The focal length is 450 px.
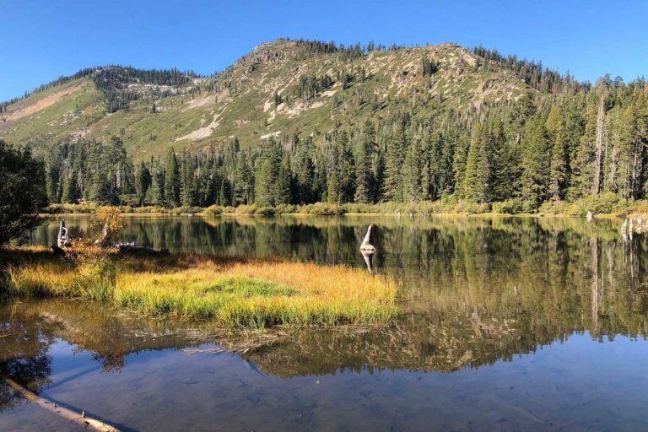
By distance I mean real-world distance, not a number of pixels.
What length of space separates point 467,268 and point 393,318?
1335cm

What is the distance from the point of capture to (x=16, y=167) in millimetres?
23656

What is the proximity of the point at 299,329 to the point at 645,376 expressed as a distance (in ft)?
29.8

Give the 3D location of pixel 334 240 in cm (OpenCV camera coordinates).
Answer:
(110, 259, 4728)

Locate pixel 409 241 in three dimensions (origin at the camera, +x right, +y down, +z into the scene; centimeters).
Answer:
(836, 251, 4434)

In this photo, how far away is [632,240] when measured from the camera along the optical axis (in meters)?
40.8

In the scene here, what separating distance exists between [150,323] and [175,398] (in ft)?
20.7

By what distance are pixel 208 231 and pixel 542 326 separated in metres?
52.7

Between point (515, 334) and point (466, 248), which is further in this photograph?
point (466, 248)

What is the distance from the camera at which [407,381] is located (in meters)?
10.4

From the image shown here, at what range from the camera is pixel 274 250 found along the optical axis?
39.1m

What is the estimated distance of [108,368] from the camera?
1110cm

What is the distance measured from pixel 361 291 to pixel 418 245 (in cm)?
2426

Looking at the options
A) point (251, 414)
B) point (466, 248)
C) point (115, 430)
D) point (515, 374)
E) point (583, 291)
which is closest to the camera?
point (115, 430)

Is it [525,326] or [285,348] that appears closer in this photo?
[285,348]

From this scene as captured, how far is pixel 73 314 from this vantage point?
16344 millimetres

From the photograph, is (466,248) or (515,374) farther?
(466,248)

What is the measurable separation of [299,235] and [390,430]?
46327 millimetres

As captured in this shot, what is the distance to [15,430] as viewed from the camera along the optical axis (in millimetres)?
7875

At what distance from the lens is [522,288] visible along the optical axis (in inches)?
836

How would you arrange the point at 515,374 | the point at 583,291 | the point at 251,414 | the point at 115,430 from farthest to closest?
the point at 583,291 > the point at 515,374 > the point at 251,414 > the point at 115,430

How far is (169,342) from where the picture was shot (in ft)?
43.4

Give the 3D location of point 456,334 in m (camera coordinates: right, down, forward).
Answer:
(4.08, 3.64, 13.95)
